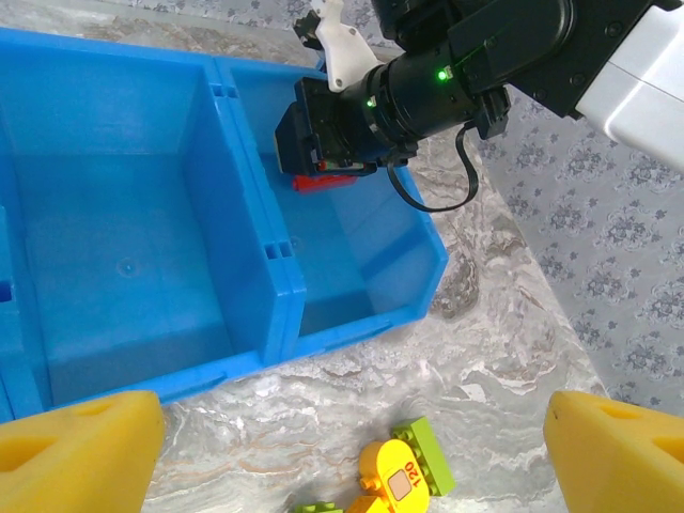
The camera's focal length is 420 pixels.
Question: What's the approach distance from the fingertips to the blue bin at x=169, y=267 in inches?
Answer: Approx. 9.5 in.

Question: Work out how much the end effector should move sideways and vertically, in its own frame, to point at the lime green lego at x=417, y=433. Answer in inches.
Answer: It's 2.3 in to the right and 8.8 in down in the gripper's frame.

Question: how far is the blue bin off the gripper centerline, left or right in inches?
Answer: Roughly 6.0 in to the left.

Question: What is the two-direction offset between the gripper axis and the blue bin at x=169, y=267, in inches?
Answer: To center the blue bin at x=169, y=267 on the tool axis, the gripper moves 6.0 in to the left and 3.4 in down.

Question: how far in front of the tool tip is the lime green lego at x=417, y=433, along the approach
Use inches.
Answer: The lime green lego at x=417, y=433: 7.7 in.

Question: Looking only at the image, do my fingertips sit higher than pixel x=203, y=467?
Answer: Yes.

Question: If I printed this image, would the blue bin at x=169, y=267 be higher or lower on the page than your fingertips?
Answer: The blue bin at x=169, y=267 is higher in the image.

